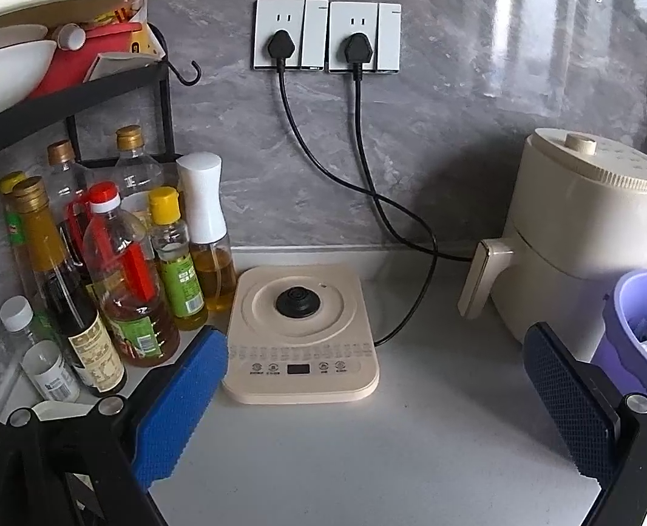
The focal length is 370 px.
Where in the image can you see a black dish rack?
[35, 106]

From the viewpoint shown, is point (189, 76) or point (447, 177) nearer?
point (189, 76)

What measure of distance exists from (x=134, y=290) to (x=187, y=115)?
226mm

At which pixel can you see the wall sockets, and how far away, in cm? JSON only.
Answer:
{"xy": [326, 35], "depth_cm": 37.9}

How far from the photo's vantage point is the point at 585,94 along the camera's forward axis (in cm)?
41.8

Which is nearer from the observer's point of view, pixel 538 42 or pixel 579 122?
pixel 538 42

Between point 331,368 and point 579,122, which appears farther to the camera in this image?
point 579,122

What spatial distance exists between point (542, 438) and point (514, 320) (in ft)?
0.544

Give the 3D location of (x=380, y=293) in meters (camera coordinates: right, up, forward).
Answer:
(0.082, -0.045, 0.535)

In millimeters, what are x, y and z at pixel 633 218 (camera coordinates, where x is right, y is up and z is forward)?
(308, 37, 277)

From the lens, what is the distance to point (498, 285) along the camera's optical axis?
0.472 meters

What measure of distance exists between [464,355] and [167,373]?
1.344 ft

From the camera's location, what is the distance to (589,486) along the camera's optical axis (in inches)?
10.02

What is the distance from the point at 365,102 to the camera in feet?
1.422

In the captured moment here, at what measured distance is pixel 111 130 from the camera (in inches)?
16.68

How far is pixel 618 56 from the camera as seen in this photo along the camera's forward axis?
14.81 inches

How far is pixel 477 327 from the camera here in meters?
0.468

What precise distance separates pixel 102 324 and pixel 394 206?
407mm

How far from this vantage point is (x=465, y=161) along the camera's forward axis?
18.92 inches
